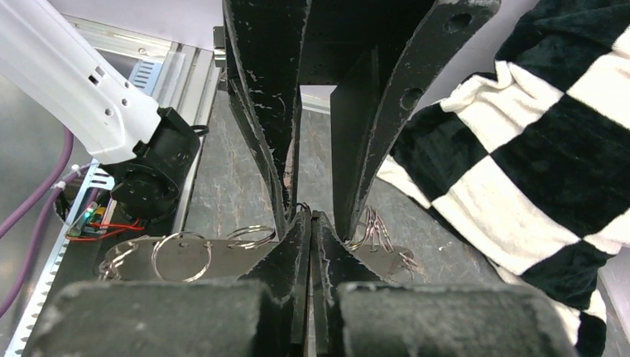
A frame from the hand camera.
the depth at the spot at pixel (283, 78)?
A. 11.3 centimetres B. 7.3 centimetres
A. 11.3 centimetres
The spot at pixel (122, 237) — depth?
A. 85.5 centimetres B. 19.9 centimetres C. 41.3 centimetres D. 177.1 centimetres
C. 41.3 centimetres
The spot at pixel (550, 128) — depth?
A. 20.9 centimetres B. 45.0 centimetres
B. 45.0 centimetres
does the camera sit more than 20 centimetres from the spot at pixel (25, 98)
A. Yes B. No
A. Yes
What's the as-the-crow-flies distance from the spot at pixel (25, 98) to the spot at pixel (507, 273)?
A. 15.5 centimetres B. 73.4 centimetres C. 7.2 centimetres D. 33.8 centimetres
B. 73.4 centimetres
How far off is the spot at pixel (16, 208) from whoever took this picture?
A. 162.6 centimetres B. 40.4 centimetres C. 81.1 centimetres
B. 40.4 centimetres
